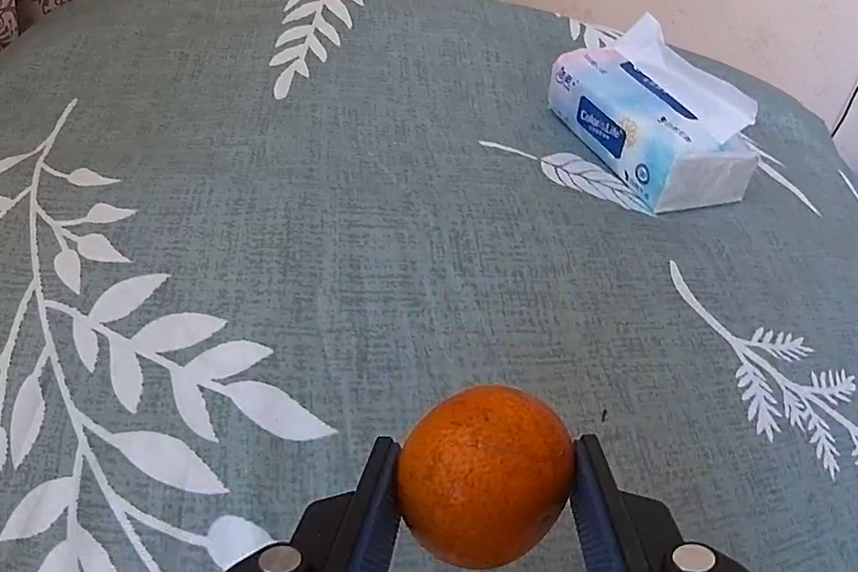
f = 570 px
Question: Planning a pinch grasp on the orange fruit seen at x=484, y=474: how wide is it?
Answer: roughly 3.7 cm

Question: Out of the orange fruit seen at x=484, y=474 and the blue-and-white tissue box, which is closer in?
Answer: the orange fruit

